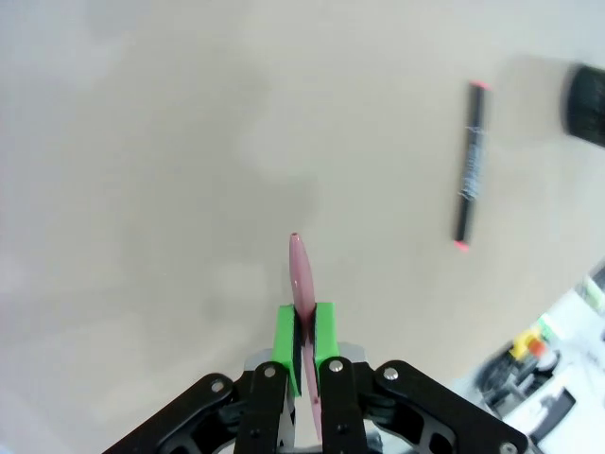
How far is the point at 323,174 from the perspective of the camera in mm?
193

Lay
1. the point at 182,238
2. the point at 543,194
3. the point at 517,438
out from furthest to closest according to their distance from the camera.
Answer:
the point at 543,194, the point at 182,238, the point at 517,438

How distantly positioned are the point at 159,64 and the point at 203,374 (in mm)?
210

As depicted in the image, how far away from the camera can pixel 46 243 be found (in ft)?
0.514

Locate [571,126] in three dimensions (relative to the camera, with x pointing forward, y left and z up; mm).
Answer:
(241, -251, 101)

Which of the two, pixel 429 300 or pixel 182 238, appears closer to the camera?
pixel 182 238

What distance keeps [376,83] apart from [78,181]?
167 millimetres

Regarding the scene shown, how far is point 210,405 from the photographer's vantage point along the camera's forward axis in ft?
0.292

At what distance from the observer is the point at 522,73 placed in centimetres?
19.8

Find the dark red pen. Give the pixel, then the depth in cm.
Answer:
(299, 269), 14.2 cm

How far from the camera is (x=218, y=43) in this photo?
14.1 cm

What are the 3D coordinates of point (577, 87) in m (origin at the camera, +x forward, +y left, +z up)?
(0.219, -0.247, 0.133)

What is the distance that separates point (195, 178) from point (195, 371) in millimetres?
147

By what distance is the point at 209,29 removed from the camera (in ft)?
0.448

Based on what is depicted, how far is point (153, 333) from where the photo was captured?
0.680 ft

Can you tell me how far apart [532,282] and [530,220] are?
0.103 m

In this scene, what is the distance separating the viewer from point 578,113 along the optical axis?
0.231 metres

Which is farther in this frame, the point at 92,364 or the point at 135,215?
the point at 92,364
